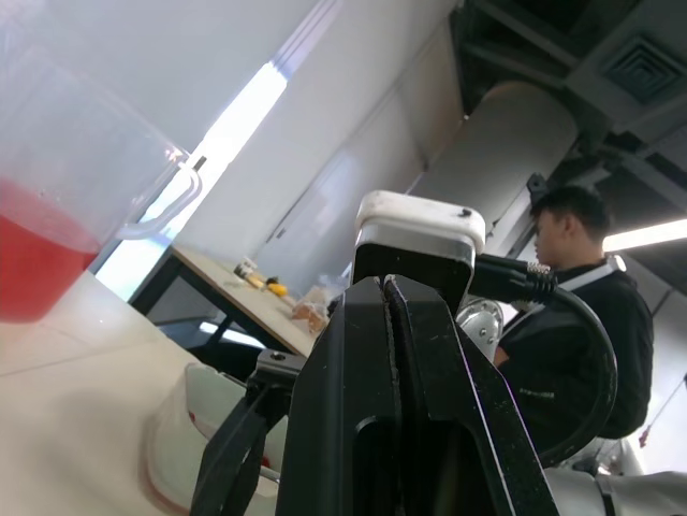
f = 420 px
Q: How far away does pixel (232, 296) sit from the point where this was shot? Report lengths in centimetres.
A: 138.9 cm
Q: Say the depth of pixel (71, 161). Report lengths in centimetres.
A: 42.8 cm
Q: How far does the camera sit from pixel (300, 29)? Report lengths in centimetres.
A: 143.4 cm
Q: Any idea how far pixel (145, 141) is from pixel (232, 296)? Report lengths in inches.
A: 37.7 in
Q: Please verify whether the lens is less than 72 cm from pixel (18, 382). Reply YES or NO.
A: YES
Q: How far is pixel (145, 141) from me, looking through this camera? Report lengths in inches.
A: 18.8 in
